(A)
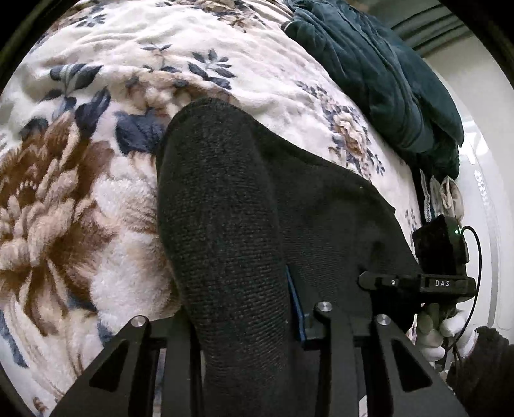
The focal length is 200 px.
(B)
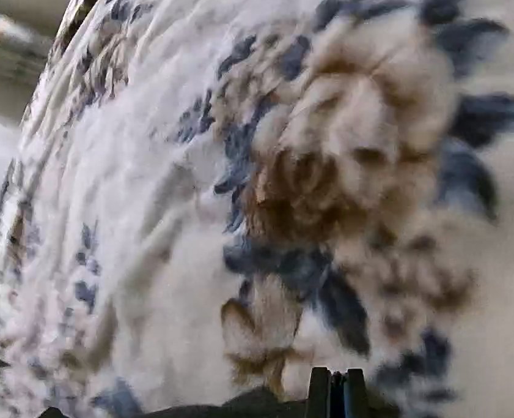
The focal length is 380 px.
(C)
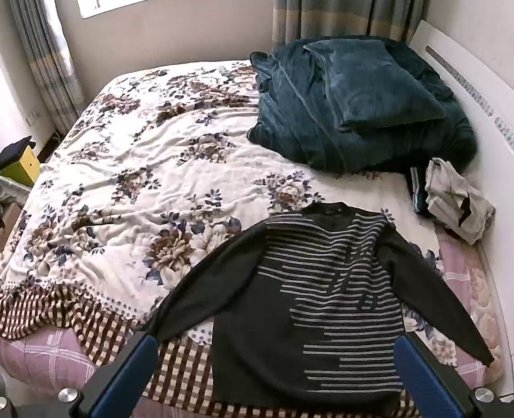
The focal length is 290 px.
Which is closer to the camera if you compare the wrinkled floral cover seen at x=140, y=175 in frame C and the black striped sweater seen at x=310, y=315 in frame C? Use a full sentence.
For the wrinkled floral cover seen at x=140, y=175 in frame C versus the black striped sweater seen at x=310, y=315 in frame C, closer to the camera is the black striped sweater.
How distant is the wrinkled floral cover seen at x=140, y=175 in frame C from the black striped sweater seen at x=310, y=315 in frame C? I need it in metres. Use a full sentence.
The distance of the black striped sweater seen at x=310, y=315 in frame C from the wrinkled floral cover seen at x=140, y=175 in frame C is about 0.755 m.
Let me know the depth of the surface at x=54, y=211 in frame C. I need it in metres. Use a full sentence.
The surface at x=54, y=211 in frame C sits 0.915 m from the camera.
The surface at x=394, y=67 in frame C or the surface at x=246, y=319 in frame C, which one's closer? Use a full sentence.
Of the two, the surface at x=246, y=319 in frame C and the surface at x=394, y=67 in frame C, the one nearest the camera is the surface at x=246, y=319 in frame C.
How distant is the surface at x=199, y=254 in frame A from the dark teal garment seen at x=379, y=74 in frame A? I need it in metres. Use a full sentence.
The real-world distance between the dark teal garment seen at x=379, y=74 in frame A and the surface at x=199, y=254 in frame A is approximately 0.506 m.
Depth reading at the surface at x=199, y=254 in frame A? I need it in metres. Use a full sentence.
The depth of the surface at x=199, y=254 in frame A is 0.067 m.
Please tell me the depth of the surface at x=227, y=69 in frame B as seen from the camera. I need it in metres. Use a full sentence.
The surface at x=227, y=69 in frame B has a depth from the camera of 0.256 m.
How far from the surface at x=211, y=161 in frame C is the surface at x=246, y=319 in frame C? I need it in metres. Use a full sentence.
The direct distance between the surface at x=246, y=319 in frame C and the surface at x=211, y=161 in frame C works out to 0.587 m.
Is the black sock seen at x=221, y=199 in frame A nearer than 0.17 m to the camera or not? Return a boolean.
true
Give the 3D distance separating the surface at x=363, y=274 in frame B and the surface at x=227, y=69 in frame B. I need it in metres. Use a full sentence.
Between the surface at x=363, y=274 in frame B and the surface at x=227, y=69 in frame B, the distance is 0.181 m.
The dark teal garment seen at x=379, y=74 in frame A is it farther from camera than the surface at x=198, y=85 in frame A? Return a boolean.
true
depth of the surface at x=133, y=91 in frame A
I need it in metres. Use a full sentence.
Measured from the camera, the surface at x=133, y=91 in frame A is 0.107 m away.
